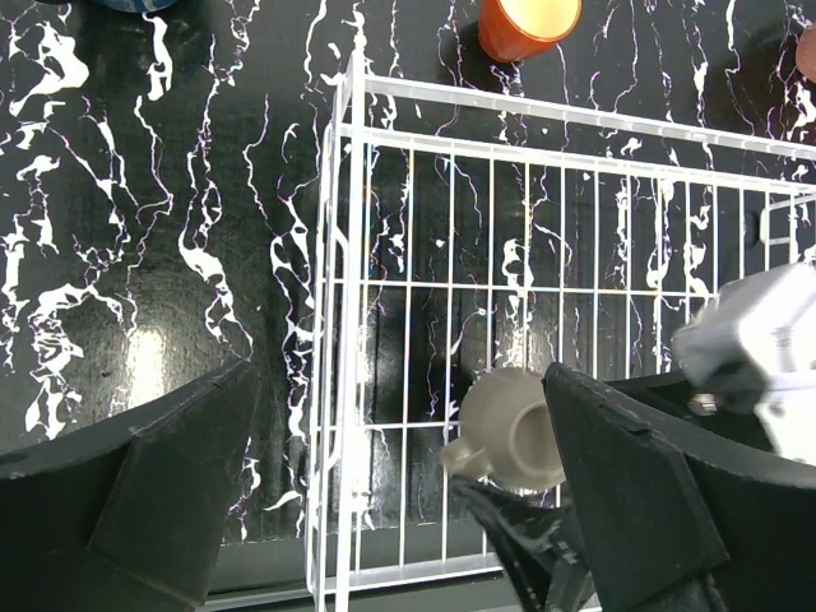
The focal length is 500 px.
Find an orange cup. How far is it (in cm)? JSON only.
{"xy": [517, 28], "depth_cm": 31.9}
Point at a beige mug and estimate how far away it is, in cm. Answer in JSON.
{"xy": [505, 443], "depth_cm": 25.4}
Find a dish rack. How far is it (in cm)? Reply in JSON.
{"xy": [684, 203], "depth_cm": 41.7}
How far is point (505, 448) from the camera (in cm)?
25.4
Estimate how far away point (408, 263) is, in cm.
34.6
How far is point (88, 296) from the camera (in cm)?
28.9
